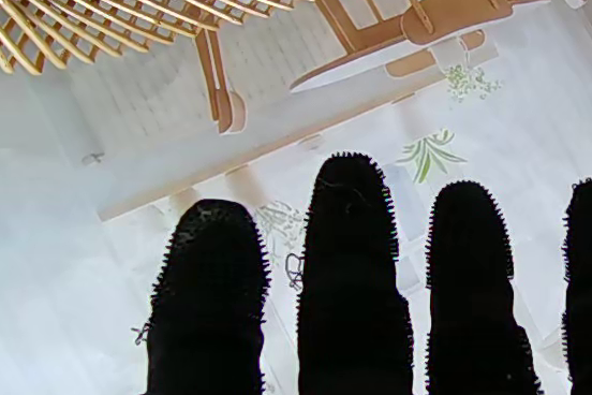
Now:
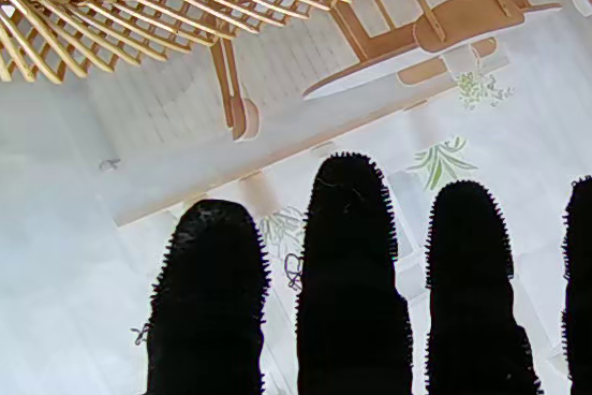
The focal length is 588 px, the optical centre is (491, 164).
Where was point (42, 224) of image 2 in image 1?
[25, 219]
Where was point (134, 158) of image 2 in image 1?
[119, 152]
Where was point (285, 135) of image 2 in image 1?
[272, 128]
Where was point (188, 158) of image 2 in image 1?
[174, 151]
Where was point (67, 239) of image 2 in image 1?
[50, 234]
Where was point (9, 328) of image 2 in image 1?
out of view
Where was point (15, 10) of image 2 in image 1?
out of view
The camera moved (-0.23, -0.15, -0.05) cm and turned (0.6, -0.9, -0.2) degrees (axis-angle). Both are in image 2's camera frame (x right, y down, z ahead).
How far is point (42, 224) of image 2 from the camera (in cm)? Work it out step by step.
In image 1: (25, 219)
Lens distortion: small
Without the rotation = (25, 219) rotated by (-0.6, 0.9, 0.2) degrees = (39, 223)
Parallax in x = 39 - 42 = -3 px, too small to triangulate
Estimated depth ≈ 57.4 cm
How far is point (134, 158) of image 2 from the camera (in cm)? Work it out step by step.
In image 1: (119, 152)
Lens distortion: small
Without the rotation = (119, 152) rotated by (-0.6, 0.9, 0.2) degrees = (132, 157)
Parallax in x = 132 - 134 = -2 px, too small to triangulate
Estimated depth ≈ 61.3 cm
